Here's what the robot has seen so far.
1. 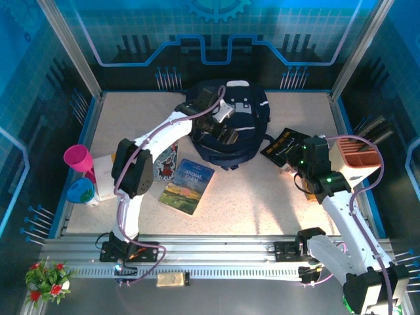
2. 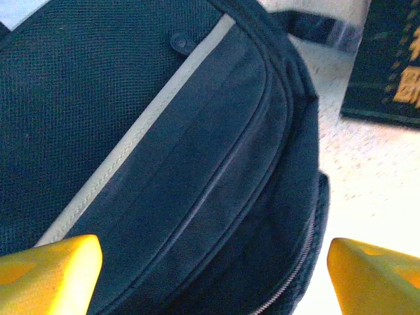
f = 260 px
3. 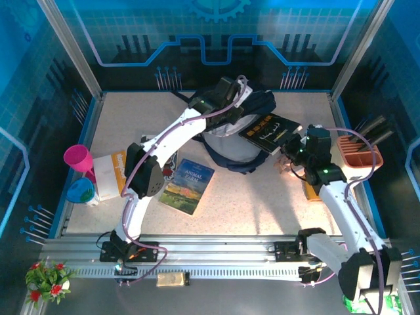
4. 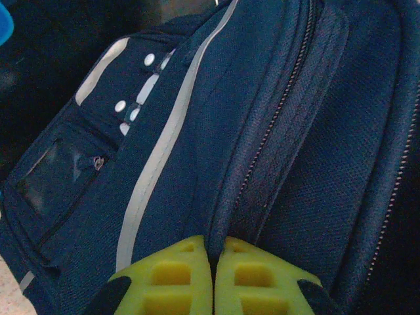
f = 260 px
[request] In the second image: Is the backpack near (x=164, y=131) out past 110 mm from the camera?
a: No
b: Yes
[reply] b
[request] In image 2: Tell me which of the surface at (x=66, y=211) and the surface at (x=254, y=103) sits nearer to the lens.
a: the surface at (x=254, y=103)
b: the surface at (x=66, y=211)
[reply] b
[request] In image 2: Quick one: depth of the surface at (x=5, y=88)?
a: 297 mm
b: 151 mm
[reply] b
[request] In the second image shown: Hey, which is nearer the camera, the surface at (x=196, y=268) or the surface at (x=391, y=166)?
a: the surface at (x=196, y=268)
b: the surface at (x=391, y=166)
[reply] a
